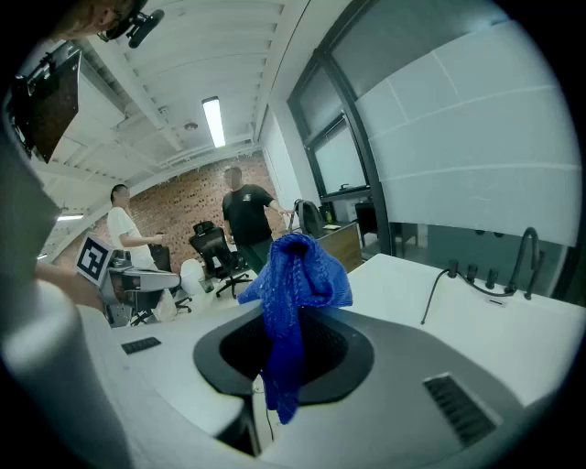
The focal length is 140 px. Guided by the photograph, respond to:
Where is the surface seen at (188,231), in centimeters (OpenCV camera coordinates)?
(-224.1, -6.9, 258.9)

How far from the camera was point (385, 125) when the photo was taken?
2.696ft

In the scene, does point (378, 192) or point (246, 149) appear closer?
point (378, 192)

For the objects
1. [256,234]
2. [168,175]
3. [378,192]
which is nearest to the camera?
[378,192]

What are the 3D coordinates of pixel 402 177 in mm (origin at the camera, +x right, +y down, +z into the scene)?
(888, -460, 894)

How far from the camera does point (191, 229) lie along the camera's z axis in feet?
8.56

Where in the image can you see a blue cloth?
(294,284)

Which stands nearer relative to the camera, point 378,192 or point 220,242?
point 378,192

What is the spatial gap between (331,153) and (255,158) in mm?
2003

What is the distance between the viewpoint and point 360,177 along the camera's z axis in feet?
4.17

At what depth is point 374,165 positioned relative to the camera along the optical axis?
3.545 ft

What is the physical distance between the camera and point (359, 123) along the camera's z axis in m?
0.99

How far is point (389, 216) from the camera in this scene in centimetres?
115.2

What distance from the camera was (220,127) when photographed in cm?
167.8

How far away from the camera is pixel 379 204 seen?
1.15 metres

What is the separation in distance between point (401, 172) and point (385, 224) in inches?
19.61

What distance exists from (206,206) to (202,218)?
0.875ft

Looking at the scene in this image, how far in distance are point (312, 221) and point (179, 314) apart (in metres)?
2.54
